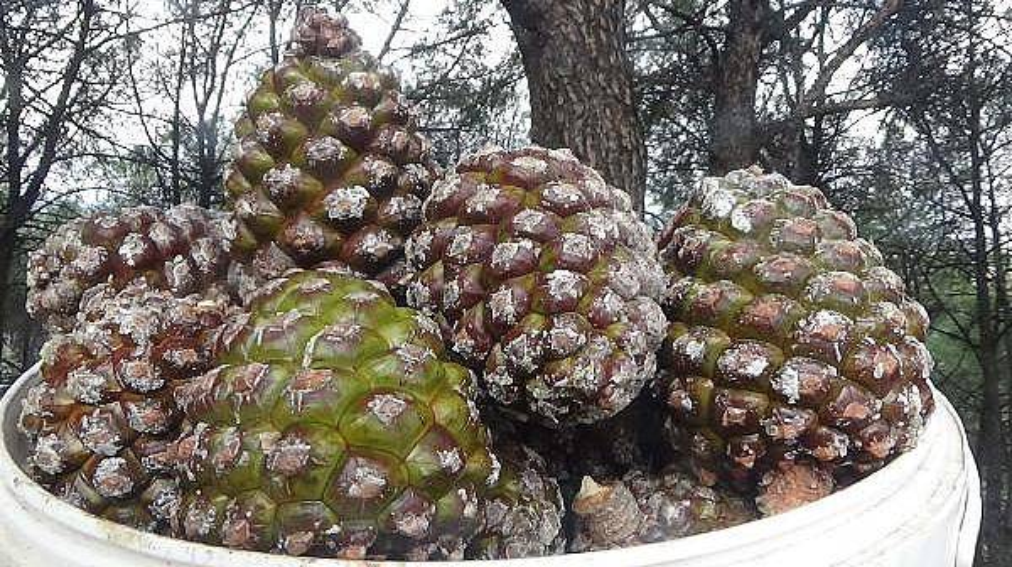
the resin-covered pine cone at 786,341_width: 0.088 metres
